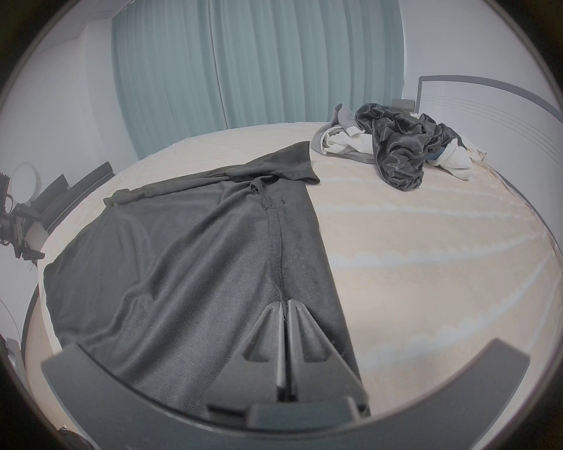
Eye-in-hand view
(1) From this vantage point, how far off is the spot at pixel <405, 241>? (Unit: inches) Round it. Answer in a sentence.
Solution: From the viewpoint of this photo, the spot at pixel <405, 241> is 5 in away.
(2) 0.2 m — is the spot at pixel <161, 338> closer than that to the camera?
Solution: yep
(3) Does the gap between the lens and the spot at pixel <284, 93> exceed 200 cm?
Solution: nope
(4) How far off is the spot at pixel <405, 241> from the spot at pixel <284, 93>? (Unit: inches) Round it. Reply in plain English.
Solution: Straight-line distance, the spot at pixel <284, 93> to the spot at pixel <405, 241>: 60 in.
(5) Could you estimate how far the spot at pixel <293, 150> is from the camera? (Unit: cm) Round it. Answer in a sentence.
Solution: Along the camera's viewing axis, the spot at pixel <293, 150> is 26 cm out.
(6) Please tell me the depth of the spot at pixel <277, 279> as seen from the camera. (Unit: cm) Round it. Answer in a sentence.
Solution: Measured from the camera, the spot at pixel <277, 279> is 11 cm away.
